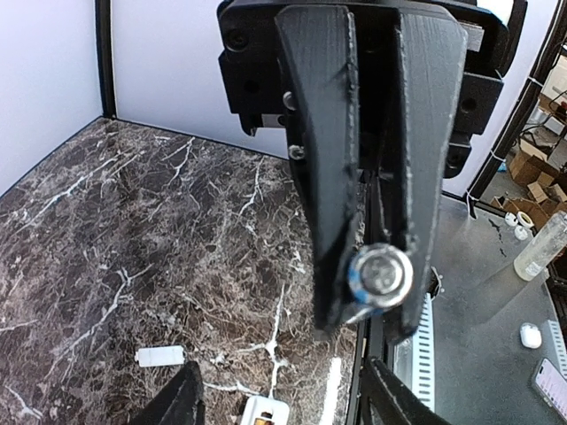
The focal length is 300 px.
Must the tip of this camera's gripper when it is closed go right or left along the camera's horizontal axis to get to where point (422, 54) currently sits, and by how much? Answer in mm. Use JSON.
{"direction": "right", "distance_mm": 31}

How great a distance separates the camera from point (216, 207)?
20.69 inches

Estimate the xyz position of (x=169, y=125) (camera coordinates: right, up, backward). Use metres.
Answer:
(-0.291, 0.242, -0.773)

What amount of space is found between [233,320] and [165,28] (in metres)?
0.652

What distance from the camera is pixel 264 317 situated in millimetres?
390

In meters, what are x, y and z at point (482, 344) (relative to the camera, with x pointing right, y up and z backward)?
(0.341, -0.216, -0.390)

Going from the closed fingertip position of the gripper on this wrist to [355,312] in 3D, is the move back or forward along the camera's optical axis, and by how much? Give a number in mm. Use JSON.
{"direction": "back", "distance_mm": 46}

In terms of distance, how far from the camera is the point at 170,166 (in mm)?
590

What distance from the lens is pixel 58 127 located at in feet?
1.943

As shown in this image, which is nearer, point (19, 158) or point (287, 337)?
point (287, 337)

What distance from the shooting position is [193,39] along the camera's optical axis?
23.70 inches

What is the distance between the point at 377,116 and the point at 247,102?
0.047 m

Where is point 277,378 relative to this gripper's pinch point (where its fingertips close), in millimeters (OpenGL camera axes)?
(0, -145, -239)

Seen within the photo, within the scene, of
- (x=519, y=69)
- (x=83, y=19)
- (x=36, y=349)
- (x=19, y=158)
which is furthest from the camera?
(x=83, y=19)

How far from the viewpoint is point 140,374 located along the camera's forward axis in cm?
30.2

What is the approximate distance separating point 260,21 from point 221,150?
59.9 cm

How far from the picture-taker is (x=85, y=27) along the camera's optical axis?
1.809ft

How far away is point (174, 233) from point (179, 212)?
0.046 m

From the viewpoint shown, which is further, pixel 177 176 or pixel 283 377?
pixel 177 176

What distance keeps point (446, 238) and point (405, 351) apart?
11.58 inches

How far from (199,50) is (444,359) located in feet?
2.536

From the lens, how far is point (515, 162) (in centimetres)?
278.8

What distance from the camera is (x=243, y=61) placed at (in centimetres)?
8.8

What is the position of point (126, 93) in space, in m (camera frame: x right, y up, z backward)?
(-0.421, 0.339, -0.738)

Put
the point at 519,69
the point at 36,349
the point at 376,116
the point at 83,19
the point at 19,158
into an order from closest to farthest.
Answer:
the point at 376,116, the point at 36,349, the point at 519,69, the point at 19,158, the point at 83,19

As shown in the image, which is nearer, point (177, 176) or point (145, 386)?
point (145, 386)

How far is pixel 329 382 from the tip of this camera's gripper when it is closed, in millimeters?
295
